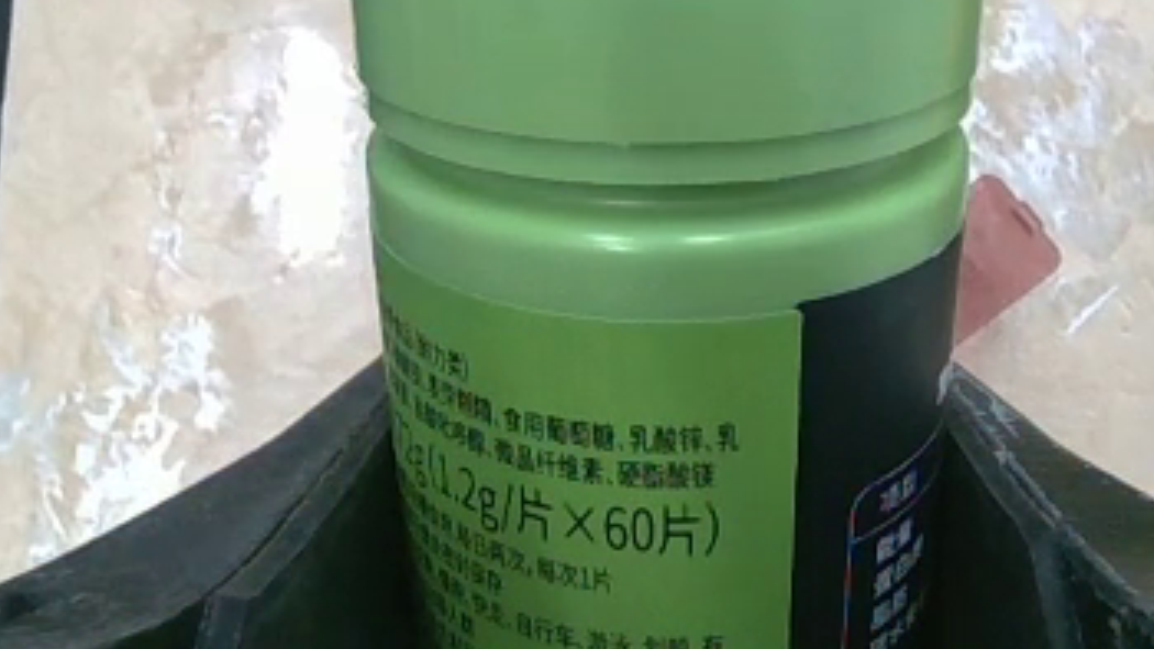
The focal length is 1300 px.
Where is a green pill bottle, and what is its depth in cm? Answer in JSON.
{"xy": [670, 54], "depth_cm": 8.1}
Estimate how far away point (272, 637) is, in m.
0.080
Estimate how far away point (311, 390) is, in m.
0.317
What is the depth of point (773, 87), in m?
0.083
